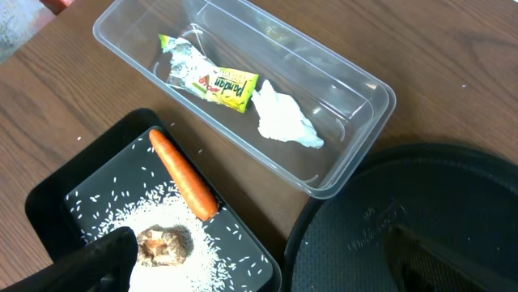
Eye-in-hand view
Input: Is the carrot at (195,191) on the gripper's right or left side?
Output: left
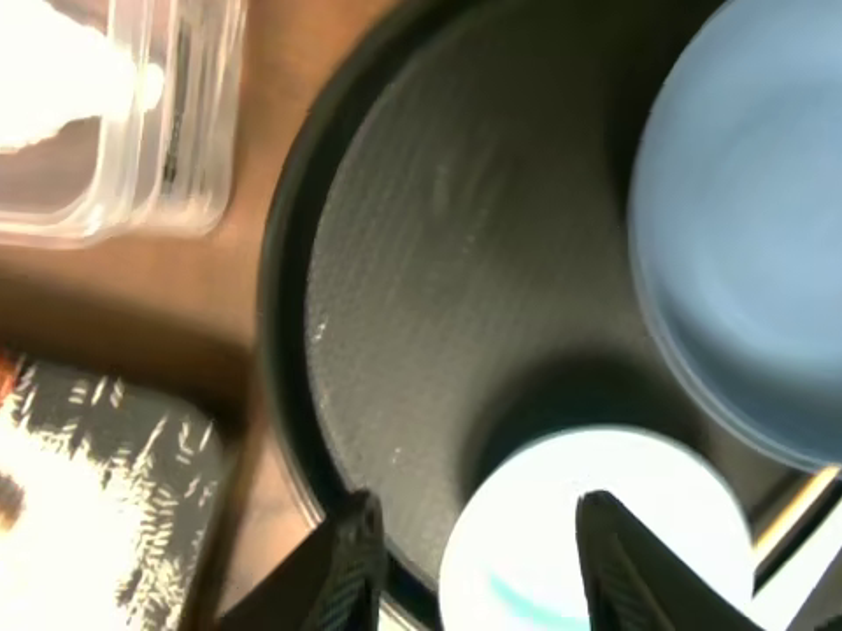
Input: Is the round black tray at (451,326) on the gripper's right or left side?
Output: left
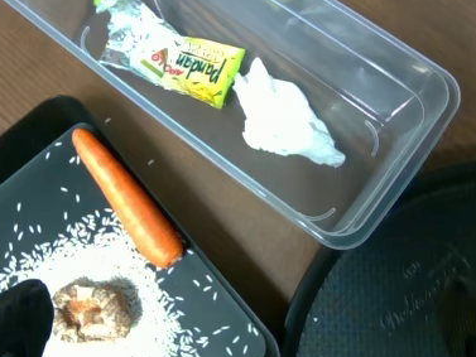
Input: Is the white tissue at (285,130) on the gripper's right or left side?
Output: right
